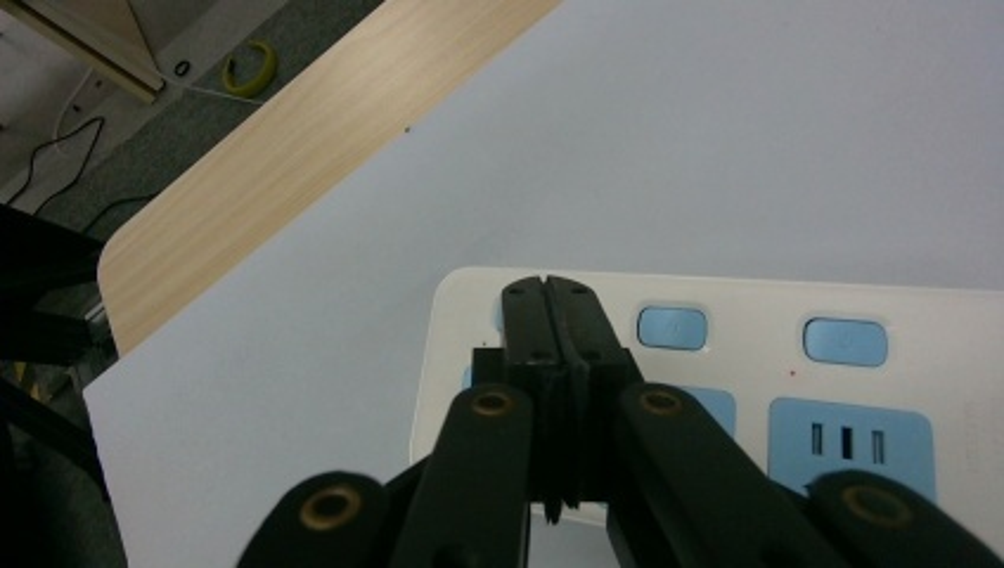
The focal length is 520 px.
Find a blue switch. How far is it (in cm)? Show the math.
Pixel: (673, 327)
Edge pixels: (638, 327), (706, 327)
Apparent size = 706 - 638 = 68 px
True size ≈ 1.8 cm
Depth = focal length × true size / apparent size = 520 × 1.8 / 68 = 13.8 cm
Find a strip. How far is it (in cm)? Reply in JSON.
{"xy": [945, 330], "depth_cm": 12.3}
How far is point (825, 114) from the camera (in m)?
0.175
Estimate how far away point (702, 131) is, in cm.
18.7
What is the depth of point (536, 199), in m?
0.200
